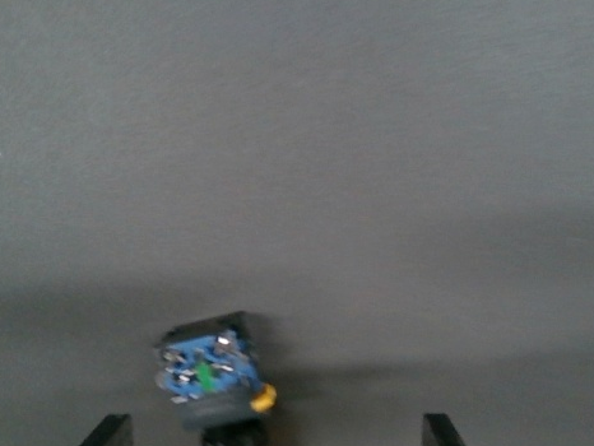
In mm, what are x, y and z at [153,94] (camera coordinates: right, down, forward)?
(-59, -53, 208)

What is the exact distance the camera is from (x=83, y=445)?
0.410 feet

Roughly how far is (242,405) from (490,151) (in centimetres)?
14.7

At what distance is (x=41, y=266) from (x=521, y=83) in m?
0.22

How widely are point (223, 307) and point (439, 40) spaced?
0.471 feet

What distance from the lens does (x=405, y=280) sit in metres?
0.21

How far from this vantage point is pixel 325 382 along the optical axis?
222mm

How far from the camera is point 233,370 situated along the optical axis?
0.659 feet

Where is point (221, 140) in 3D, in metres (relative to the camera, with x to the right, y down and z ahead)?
(-0.032, -0.034, 0.209)

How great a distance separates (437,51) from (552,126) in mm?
56

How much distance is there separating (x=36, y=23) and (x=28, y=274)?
0.11 meters

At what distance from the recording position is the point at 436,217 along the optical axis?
0.21m

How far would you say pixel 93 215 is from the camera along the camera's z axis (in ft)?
0.71

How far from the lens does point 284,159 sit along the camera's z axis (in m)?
0.21

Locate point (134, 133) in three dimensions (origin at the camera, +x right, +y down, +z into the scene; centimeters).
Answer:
(-6.8, -3.8, 21.1)

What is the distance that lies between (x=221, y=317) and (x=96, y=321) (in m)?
0.06

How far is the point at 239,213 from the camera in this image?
21.3cm

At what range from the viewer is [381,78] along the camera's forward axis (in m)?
0.20
